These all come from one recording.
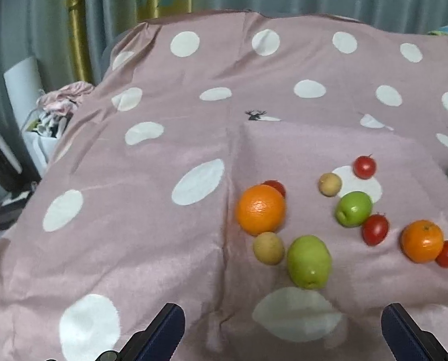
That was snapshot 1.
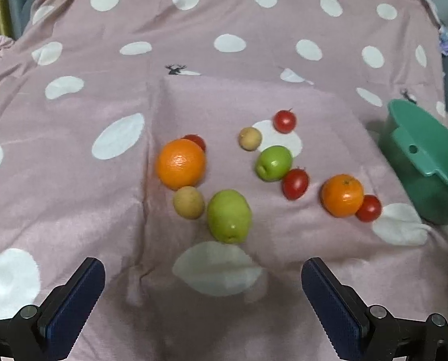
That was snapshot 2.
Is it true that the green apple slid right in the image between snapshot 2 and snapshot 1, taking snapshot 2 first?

yes

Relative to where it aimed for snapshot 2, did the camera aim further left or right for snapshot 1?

left

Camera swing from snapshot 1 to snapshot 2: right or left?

right

